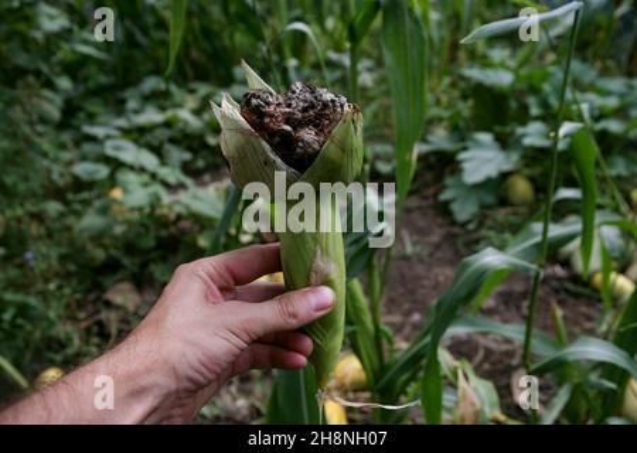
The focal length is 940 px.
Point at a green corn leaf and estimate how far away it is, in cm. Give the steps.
Position in the image: (515, 251)
Edge pixels: (377, 387), (615, 217)
Size in the image = sqrt((615 - 377)**2 + (387 - 217)**2) = 292 px
True size ~ 34.8 cm
Distance = focal length * true size / size in the image = 940 * 34.8 / 292 = 112.0 cm
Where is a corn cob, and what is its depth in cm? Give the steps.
Position in the image: (309, 159)
Edge pixels: (244, 62), (326, 382)
Size in the image = sqrt((326 - 244)**2 + (382 - 62)**2) = 330 px
True size ~ 27.2 cm
Distance = focal length * true size / size in the image = 940 * 27.2 / 330 = 77.5 cm
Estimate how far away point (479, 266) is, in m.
1.01
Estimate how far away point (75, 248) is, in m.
1.66
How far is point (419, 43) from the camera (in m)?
1.03
